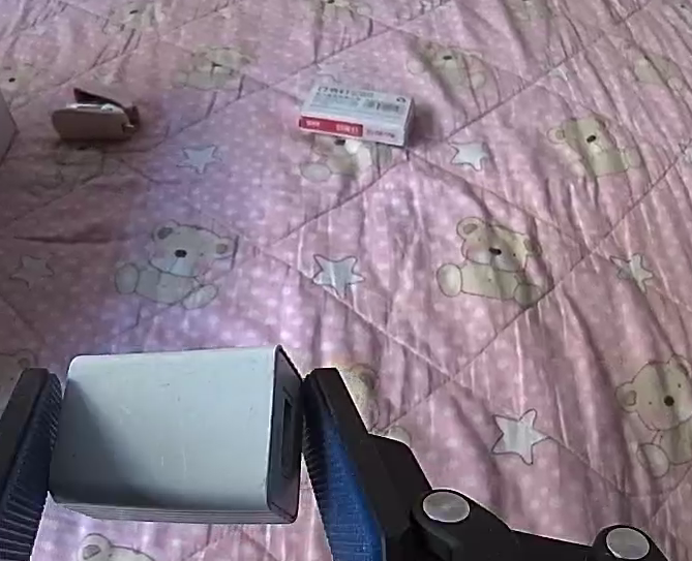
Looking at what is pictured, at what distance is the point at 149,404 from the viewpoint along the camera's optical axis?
0.107m

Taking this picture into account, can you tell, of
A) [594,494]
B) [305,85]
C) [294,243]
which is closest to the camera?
[594,494]

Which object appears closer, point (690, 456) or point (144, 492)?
point (144, 492)

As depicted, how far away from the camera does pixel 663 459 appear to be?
0.278m

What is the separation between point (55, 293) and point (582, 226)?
0.310 metres

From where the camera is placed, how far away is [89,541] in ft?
0.828

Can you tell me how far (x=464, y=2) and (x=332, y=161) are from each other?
234 millimetres

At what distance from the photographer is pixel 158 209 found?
0.370 metres

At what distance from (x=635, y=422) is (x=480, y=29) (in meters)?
0.330

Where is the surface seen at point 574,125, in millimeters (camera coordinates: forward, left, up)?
(414, -163, 100)

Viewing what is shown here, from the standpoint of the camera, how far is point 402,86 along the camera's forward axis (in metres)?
0.438

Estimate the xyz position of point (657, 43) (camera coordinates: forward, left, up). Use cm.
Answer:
(48.0, -28.2, 18.9)

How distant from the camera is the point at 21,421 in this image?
0.304 feet

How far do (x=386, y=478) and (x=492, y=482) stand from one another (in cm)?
20.2

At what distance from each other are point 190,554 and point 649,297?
271 millimetres

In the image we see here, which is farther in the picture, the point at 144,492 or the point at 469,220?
the point at 469,220

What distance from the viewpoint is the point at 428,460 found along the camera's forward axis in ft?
0.921

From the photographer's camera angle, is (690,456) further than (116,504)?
Yes

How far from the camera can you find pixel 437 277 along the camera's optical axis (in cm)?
34.4

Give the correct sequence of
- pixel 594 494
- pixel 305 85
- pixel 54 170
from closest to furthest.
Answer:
pixel 594 494 → pixel 54 170 → pixel 305 85

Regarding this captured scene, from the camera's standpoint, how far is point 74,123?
402mm

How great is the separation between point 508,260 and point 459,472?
0.123m

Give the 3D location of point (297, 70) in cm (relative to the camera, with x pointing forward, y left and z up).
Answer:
(45.2, 3.2, 15.4)
